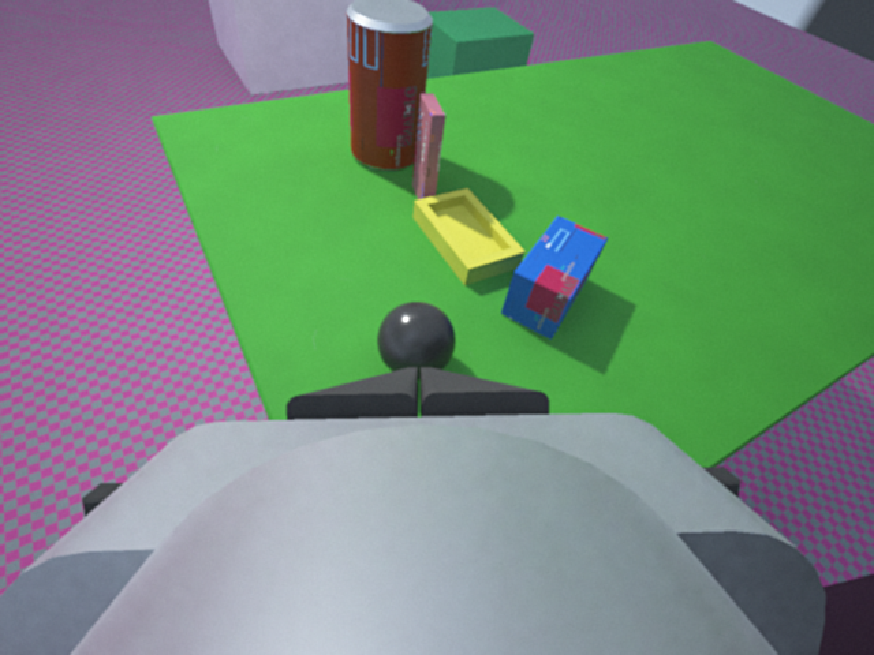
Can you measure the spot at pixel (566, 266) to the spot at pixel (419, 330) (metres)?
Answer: 0.118
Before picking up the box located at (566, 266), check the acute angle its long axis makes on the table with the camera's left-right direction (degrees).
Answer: 58
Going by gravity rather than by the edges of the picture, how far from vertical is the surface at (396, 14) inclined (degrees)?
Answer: 90
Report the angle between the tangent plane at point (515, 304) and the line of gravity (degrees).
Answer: 0
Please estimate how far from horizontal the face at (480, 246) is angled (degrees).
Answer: 0
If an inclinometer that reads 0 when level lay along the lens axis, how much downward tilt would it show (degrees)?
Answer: 50
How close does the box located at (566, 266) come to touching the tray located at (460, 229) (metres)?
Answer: 0.010
